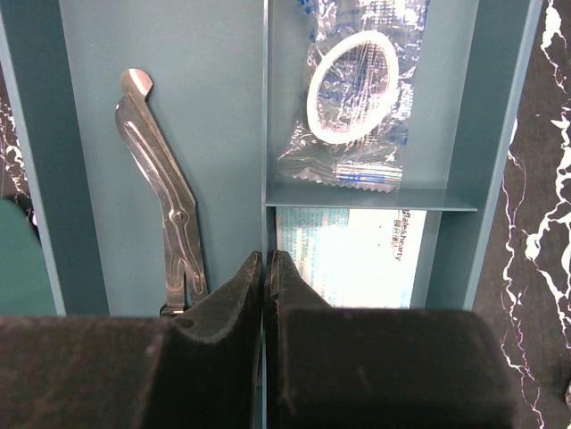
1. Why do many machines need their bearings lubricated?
Lubrication reduces friction and wear between the moving parts.
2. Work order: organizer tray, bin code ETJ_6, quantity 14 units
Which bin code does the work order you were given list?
ETJ_6
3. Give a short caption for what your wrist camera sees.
Gripper above a divided supply tray
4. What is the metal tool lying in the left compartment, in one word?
Scissors
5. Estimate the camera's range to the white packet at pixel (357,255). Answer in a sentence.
Seen from the camera, the white packet at pixel (357,255) lies at a depth of 14.2 centimetres.
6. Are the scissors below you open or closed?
Closed
